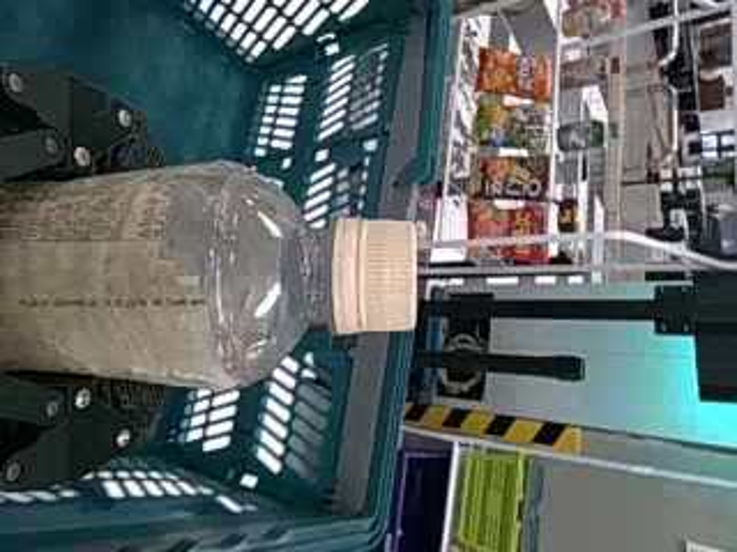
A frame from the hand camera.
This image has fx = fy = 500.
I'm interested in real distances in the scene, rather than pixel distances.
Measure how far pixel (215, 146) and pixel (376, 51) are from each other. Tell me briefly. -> About 19.5cm, straight-line.
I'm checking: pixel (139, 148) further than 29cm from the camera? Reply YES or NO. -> NO.
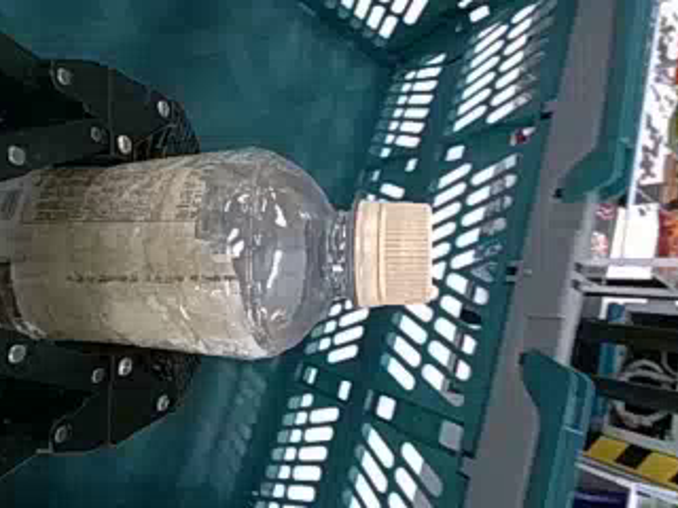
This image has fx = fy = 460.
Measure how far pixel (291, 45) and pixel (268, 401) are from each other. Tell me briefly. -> About 29.8cm, straight-line.
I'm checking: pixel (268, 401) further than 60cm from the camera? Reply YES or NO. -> NO.
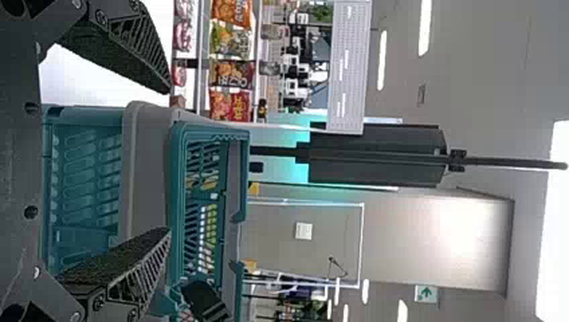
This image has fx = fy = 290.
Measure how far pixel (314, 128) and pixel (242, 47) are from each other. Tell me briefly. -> About 57.1cm, straight-line.
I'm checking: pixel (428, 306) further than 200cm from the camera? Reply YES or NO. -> YES.
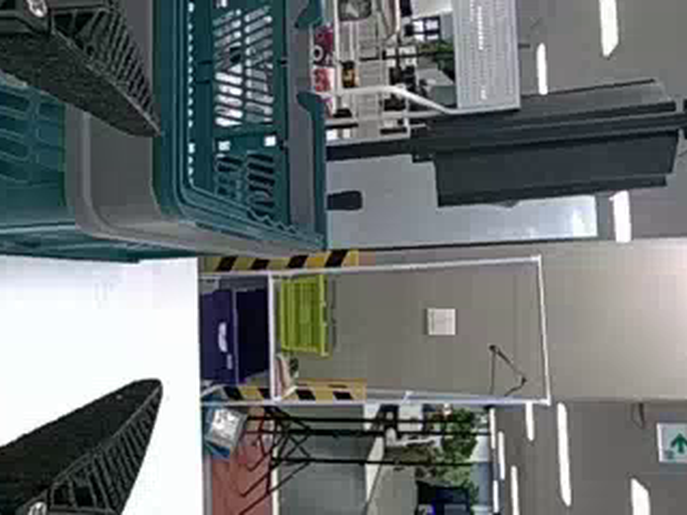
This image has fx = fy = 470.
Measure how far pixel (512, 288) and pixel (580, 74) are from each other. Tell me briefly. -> About 330.6cm, straight-line.
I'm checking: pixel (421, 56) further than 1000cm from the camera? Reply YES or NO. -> NO.
